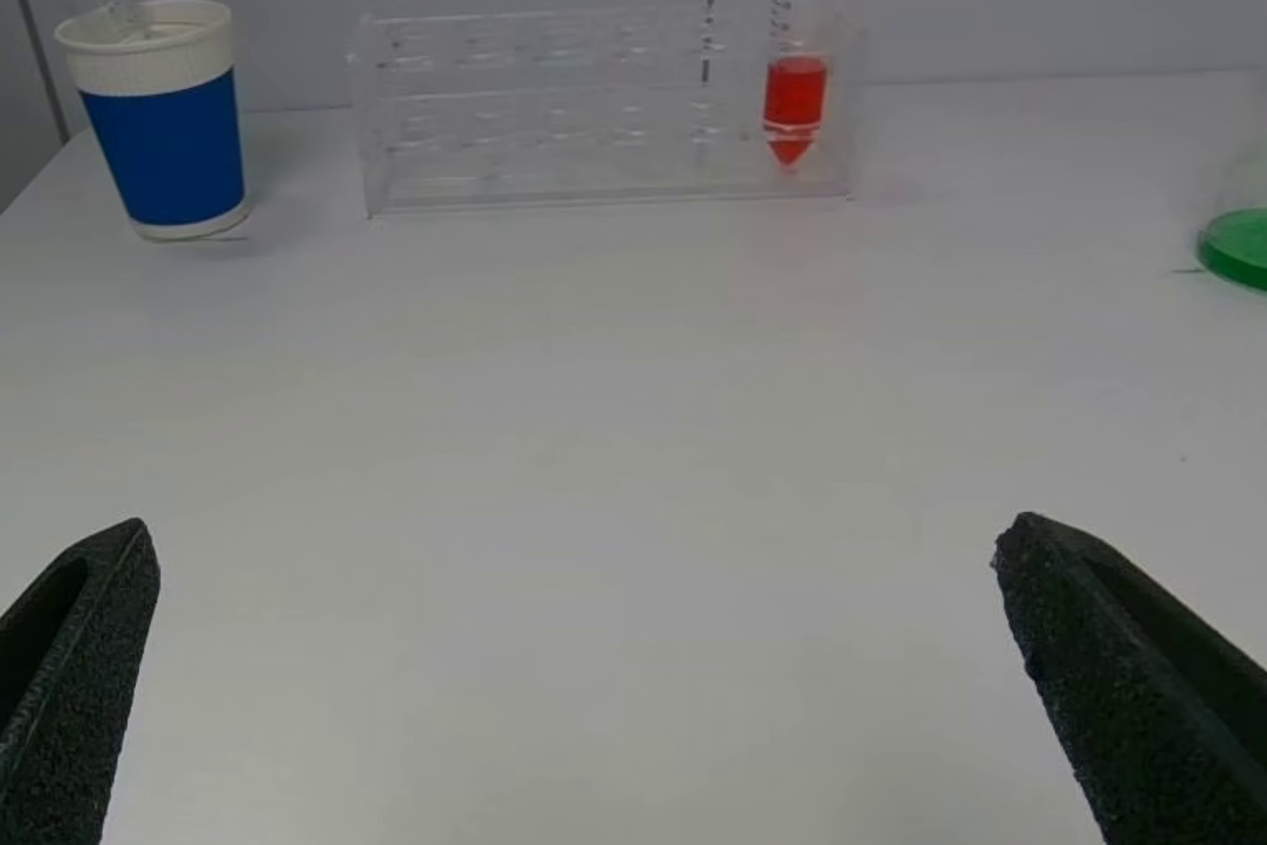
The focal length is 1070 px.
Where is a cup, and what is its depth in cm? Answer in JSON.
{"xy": [151, 47], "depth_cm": 46.2}
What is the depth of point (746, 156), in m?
0.530
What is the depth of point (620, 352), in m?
0.420
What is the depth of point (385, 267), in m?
0.490
